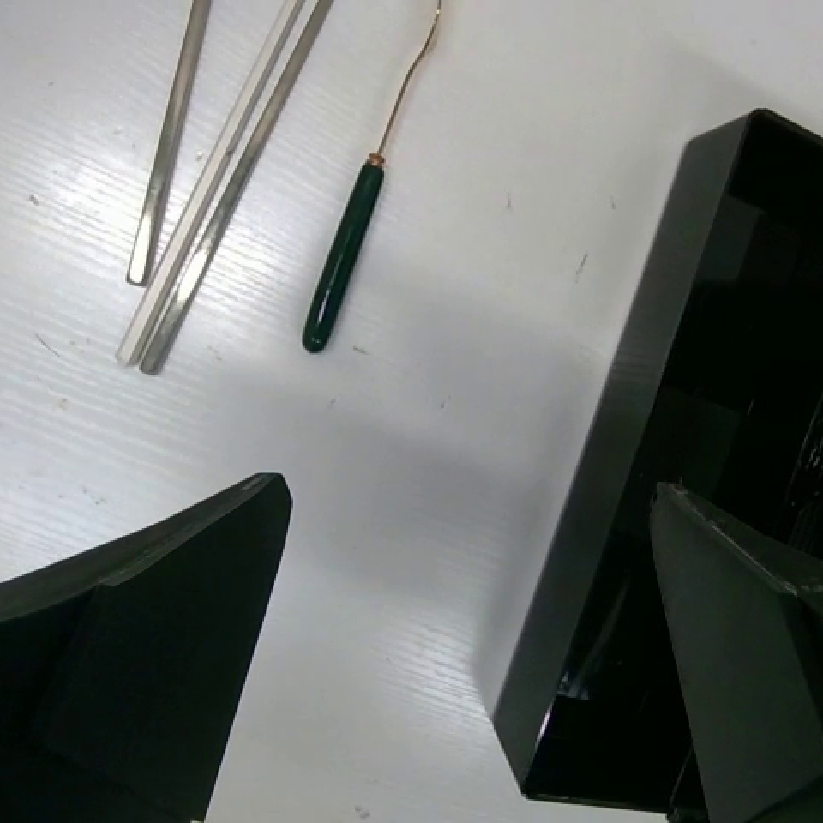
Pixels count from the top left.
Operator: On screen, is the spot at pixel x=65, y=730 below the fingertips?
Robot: yes
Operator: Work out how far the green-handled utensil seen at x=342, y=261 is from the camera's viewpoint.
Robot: 0.286 m
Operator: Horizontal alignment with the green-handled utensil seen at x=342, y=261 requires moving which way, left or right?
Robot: left
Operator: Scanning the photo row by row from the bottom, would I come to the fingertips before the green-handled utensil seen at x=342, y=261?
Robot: yes
